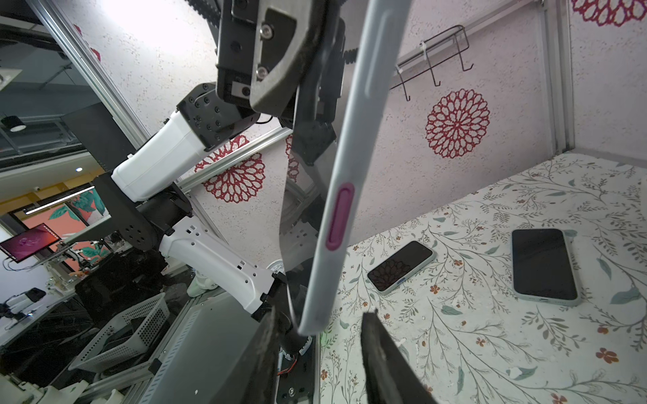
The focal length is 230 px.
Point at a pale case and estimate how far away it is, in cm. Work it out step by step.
Location: (349, 147)
Endpoints: (334, 161), (368, 170)
Size in the image = √((368 − 334)² + (170 − 161)²) = 35 px
Physical size ≈ 1.1 cm
Depth = focal length × physical size ÷ size in the image = 230 × 1.1 ÷ 35 = 7.2 cm
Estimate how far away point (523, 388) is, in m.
0.28
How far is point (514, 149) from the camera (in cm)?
64.8
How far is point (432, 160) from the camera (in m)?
0.66
